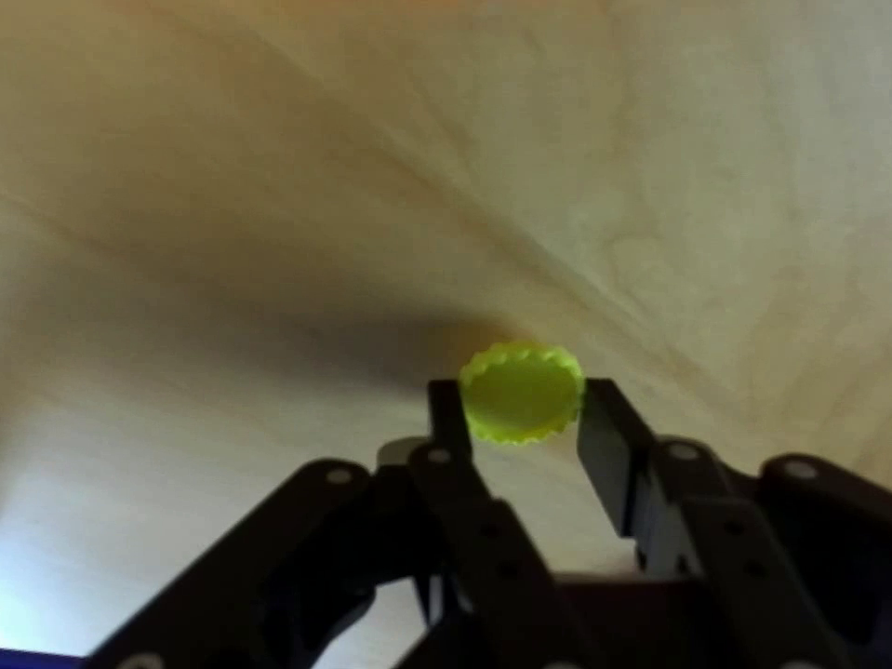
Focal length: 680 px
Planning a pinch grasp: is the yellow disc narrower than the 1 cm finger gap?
No.
